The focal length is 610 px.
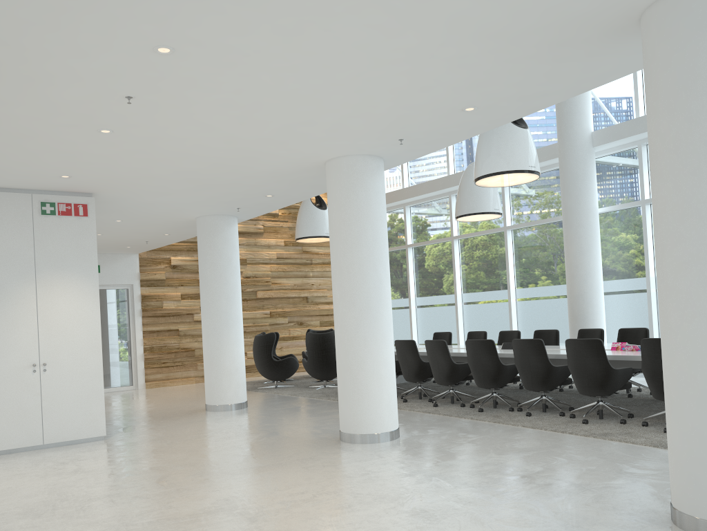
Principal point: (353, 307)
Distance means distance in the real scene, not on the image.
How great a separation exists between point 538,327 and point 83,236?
9376mm

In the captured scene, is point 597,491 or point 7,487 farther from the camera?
point 7,487

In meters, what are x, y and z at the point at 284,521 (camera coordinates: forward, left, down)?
(4.14, 0.47, 1.44)

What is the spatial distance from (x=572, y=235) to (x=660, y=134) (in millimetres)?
8220

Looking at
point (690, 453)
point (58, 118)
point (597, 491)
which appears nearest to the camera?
point (690, 453)

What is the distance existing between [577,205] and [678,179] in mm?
8327

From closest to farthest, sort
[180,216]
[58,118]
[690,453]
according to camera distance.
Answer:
[690,453]
[58,118]
[180,216]

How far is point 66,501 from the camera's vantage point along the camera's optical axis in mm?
4935

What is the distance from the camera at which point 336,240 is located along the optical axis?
6.69 meters

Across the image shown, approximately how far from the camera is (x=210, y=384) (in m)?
9.68

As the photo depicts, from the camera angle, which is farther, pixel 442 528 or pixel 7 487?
pixel 7 487

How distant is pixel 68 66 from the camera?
4.02 metres

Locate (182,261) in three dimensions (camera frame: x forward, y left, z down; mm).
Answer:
(14583, 4070, -1101)

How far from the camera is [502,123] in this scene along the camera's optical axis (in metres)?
5.78

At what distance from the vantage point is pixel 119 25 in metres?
3.52

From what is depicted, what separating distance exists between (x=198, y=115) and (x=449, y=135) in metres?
2.45

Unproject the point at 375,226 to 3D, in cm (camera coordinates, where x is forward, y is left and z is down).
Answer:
(664, -24, -88)

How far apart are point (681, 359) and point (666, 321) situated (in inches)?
9.6

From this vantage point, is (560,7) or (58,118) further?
(58,118)

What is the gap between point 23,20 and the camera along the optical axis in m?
3.41

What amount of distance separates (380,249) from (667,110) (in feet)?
11.5

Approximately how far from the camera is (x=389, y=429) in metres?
6.61

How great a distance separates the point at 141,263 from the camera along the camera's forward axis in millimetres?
14091
